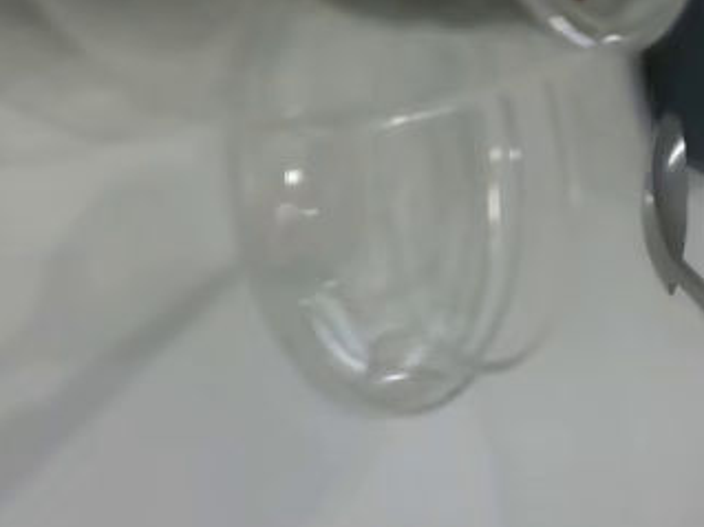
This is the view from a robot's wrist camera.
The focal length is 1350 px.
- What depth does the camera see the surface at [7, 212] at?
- approx. 0.193 m
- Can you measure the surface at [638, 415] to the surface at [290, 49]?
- approx. 0.174 m
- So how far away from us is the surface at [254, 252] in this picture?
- approx. 0.237 m
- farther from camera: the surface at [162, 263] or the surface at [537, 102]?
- the surface at [537, 102]
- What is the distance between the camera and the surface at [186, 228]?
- approx. 0.223 m
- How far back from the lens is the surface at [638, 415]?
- approx. 0.371 m
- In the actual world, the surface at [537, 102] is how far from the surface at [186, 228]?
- approx. 0.130 m
